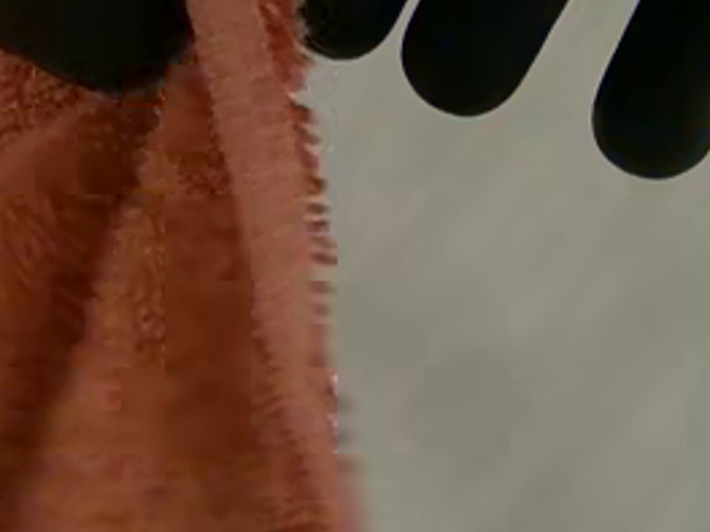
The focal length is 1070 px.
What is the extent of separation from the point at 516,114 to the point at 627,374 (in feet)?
0.463

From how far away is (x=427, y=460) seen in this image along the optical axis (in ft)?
1.888

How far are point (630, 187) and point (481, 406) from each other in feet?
0.446

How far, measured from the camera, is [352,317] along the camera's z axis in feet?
1.878

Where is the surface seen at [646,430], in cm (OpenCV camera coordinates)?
(14.6, 8.1, 54.8)

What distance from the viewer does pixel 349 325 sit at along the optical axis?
22.58 inches

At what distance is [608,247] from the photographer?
0.537m

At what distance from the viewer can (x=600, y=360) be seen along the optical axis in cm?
54.8

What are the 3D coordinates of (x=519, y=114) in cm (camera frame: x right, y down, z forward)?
(8.3, -7.7, 53.6)

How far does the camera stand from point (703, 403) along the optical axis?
540 mm

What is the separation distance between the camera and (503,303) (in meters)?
0.553

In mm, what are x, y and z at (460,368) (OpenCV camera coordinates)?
(54, 52, 564)

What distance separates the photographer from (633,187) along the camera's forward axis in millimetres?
530

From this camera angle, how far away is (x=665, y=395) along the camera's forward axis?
0.543 m
